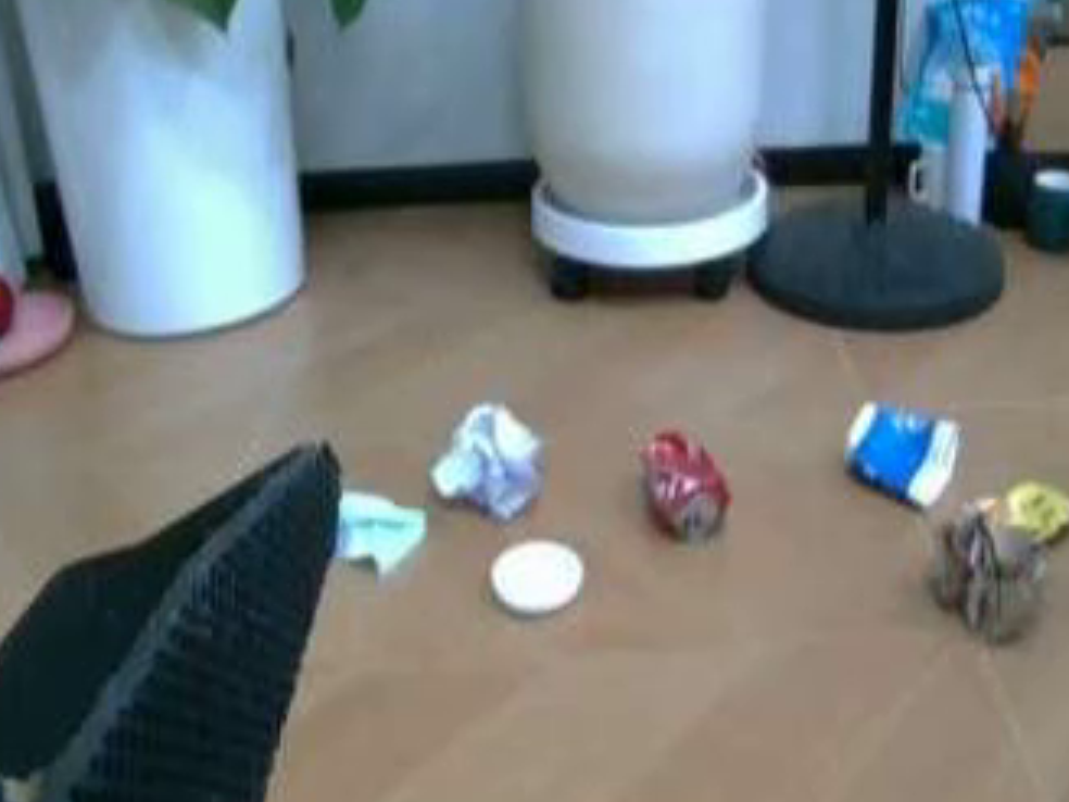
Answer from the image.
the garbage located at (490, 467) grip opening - 11.5 cm.
